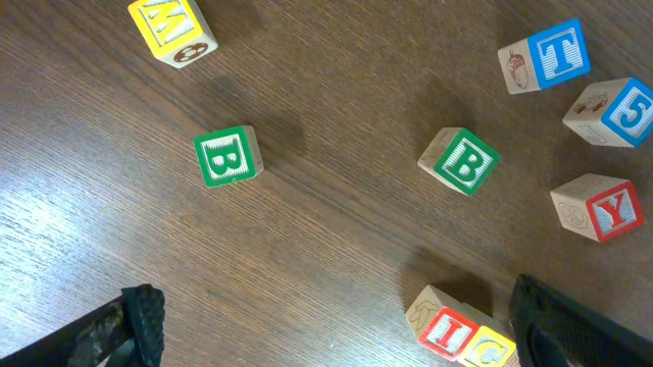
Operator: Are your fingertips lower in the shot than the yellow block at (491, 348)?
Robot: no
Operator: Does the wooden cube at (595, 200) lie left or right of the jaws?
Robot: right
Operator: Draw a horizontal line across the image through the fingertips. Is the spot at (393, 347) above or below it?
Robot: below
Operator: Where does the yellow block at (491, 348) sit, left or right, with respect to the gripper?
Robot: right
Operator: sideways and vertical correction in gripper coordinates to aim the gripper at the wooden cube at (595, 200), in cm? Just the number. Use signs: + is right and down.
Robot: (16.4, 2.4)
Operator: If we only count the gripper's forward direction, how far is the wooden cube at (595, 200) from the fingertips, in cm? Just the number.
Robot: 10.4
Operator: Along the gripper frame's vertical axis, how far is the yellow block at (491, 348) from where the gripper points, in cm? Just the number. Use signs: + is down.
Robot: 11.7
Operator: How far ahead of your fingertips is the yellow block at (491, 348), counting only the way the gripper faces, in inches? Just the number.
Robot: 2.9
